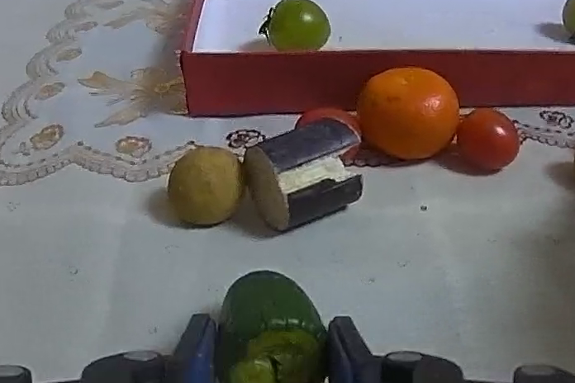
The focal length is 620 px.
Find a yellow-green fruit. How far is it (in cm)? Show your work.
Location: (204, 188)
Endpoints: (205, 147), (205, 225)
Size in the image = 225 - 147 = 78 px
Actual size ~ 2.9 cm
Distance = focal length * actual size / size in the image = 620 * 2.9 / 78 = 23.1 cm
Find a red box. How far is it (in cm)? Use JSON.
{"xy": [475, 16], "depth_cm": 39.9}
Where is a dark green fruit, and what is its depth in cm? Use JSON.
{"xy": [296, 24], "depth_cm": 33.3}
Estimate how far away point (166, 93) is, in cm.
32.4
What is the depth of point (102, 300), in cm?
20.0
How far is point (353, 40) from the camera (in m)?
0.371
